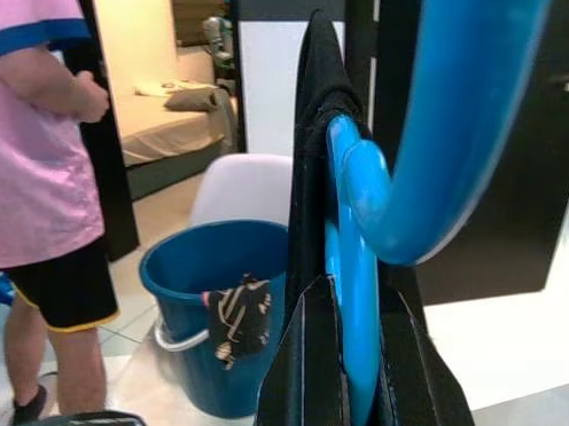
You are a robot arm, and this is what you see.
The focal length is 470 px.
[request] From the camera, how far is the spot at pixel [32, 83]? In m, please.
[reply] 0.641 meters
[request] is the spot at pixel [233, 41] more distant from the lens than the spot at pixel [446, 58]
[reply] yes
[request] Is the spot at pixel [467, 2] or is the spot at pixel [182, 381] the farther one from the camera?
[reply] the spot at pixel [182, 381]
